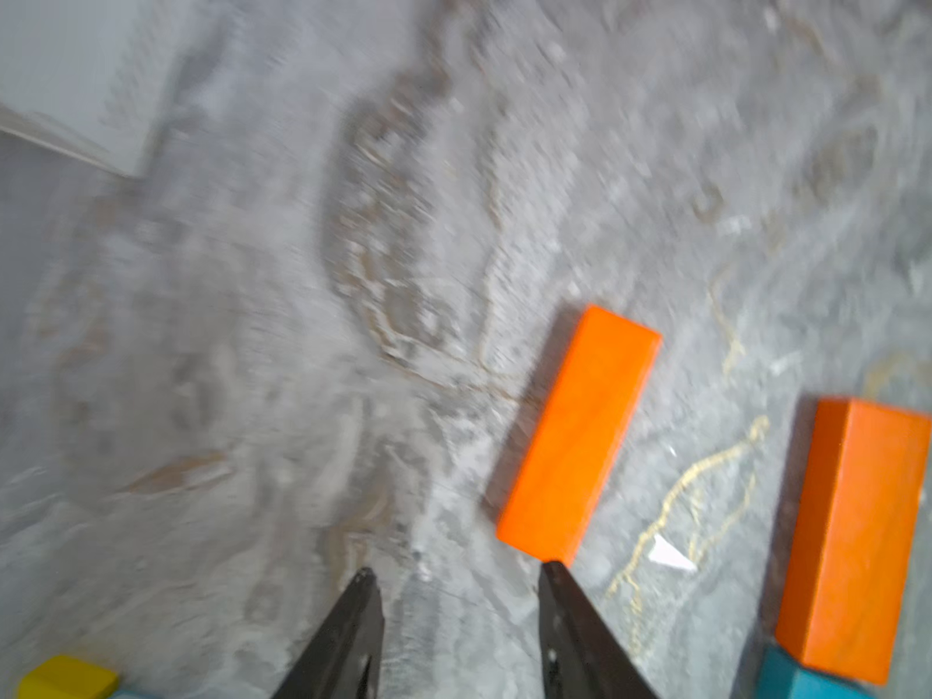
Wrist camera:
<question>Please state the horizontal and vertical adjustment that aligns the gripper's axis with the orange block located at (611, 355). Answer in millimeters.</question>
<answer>56 mm to the right; 23 mm up</answer>
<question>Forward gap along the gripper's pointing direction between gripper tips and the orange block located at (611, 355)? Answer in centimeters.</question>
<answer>6.7 cm</answer>
